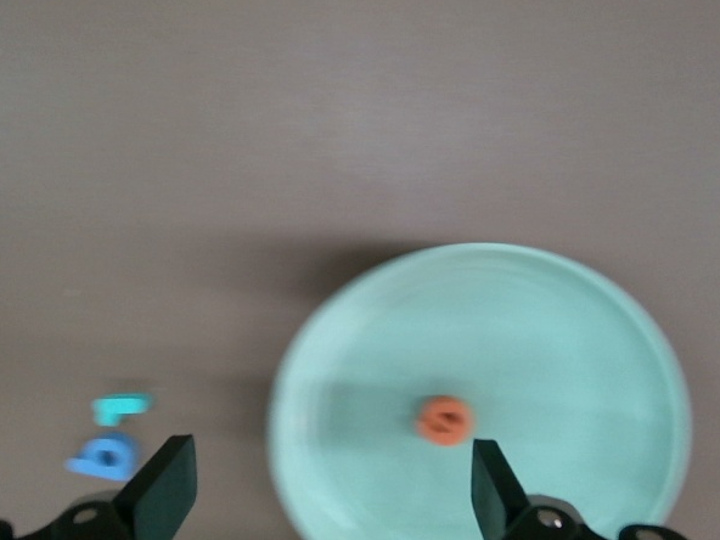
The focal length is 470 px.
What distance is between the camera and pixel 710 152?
0.720 feet

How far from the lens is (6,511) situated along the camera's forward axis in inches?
10.98

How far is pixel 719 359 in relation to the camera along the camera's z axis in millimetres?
234

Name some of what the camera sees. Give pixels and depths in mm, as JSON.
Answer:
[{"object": "plate", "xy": [561, 338], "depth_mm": 234}]

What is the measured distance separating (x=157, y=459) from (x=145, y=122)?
17.3 cm

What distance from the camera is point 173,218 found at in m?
0.244

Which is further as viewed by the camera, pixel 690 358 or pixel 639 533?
pixel 690 358

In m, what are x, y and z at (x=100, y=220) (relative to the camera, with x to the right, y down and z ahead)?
(-0.135, -0.026, 0.247)

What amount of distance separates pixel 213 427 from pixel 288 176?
0.471ft

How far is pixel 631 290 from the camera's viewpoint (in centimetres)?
23.2

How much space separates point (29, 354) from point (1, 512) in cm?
10.3

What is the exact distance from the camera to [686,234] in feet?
0.742

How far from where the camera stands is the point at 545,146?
8.85 inches

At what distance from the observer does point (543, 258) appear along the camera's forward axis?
0.212 meters

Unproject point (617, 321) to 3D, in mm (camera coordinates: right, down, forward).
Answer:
(123, 25, 220)

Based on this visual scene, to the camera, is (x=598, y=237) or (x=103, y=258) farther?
(x=103, y=258)

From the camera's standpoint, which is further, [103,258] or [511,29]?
[103,258]

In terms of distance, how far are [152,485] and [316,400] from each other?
12.7 cm
